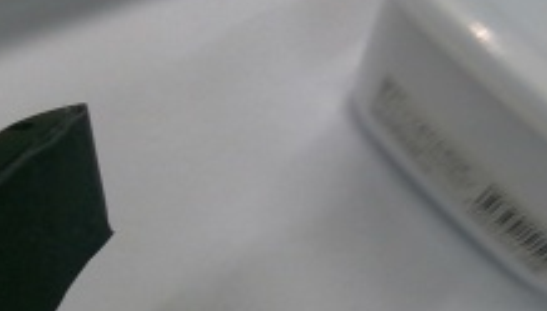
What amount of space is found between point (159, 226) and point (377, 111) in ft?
0.25

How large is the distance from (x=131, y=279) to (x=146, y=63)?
7.5cm

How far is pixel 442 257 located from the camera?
16.1 cm

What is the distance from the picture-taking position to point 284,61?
0.639 ft

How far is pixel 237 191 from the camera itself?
0.535ft

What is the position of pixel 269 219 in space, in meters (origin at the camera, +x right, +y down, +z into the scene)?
(-0.001, 0.019, 0.160)

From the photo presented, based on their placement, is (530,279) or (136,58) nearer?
(530,279)

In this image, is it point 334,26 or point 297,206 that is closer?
point 297,206

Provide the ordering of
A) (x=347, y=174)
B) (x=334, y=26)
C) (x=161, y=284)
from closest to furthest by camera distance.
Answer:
(x=161, y=284)
(x=347, y=174)
(x=334, y=26)

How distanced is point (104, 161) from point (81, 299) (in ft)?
0.13

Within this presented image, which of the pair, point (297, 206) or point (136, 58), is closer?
point (297, 206)

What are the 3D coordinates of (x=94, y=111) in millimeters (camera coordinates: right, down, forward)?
(-54, -14, 171)

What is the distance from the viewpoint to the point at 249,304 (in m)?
0.14

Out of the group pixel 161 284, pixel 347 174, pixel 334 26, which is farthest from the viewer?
pixel 334 26

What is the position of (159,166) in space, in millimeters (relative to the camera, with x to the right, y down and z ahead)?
(-33, 3, 164)

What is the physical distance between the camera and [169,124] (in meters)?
0.17

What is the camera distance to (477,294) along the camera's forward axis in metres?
0.16

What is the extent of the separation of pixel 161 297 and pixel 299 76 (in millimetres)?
89

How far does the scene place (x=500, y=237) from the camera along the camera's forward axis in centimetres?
15.5

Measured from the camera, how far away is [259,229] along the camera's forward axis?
0.16 m

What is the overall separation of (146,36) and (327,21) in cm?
6.8

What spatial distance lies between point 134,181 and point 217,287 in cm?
3.9

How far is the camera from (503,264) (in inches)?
6.38
